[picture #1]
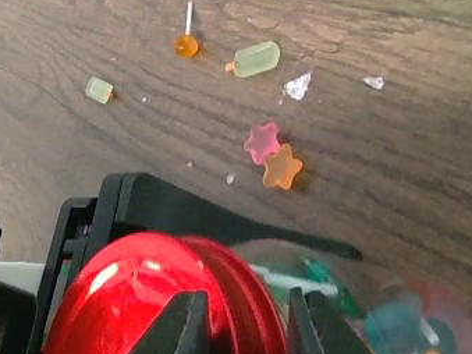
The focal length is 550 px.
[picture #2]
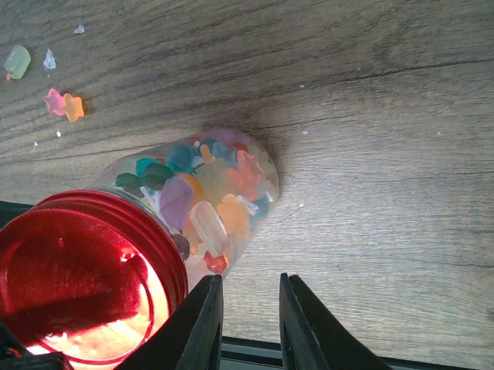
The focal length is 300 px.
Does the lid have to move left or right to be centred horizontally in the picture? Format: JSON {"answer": "right"}
